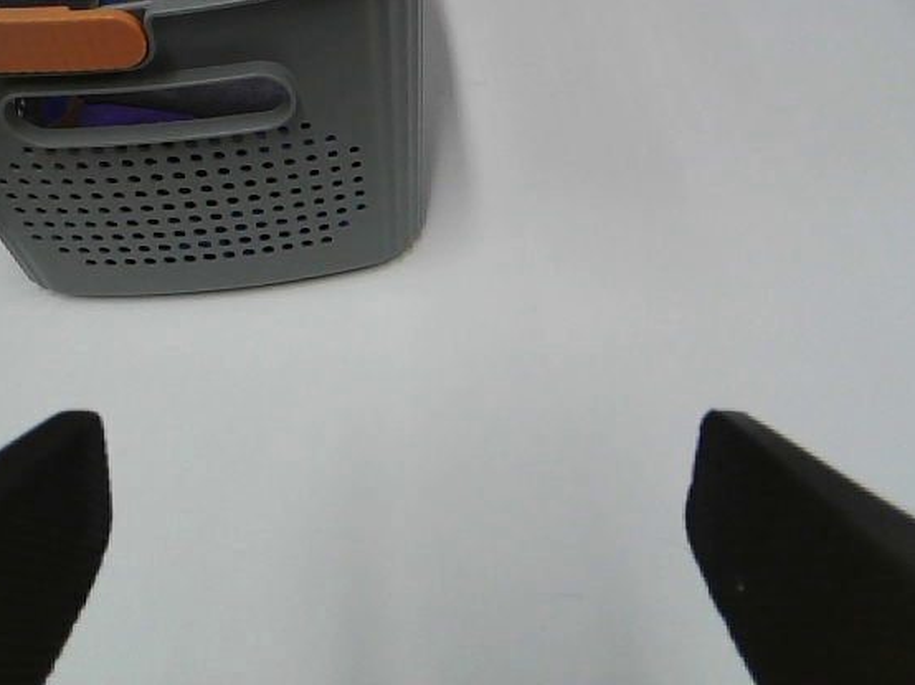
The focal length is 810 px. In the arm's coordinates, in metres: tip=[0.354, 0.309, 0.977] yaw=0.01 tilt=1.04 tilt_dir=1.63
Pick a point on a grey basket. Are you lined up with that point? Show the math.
Grey basket: pixel (208, 207)
Going straight down, the gripper lands: below the picture
Error right in the picture ≈ -0.100 m
Error up in the picture ≈ 0.206 m
Picture right, in the arm's axes = (cos(yaw), sin(yaw)) = (cos(0.01), sin(0.01)) = (1.000, 0.010)
Picture up, in the arm's axes = (-sin(yaw), cos(yaw)) = (-0.010, 1.000)
Move = error right × picture right + error up × picture up = -0.100 × (1.000, 0.010) + 0.206 × (-0.010, 1.000) = (-0.102, 0.205) m
Goal = tip + move = (0.354, 0.309) + (-0.102, 0.205) = (0.252, 0.514) m
Length of the move = √((-0.102)² + 0.205²) = 0.229 m
Lined up (within 0.02 m)? 0.229 ≥ 0.02, so no
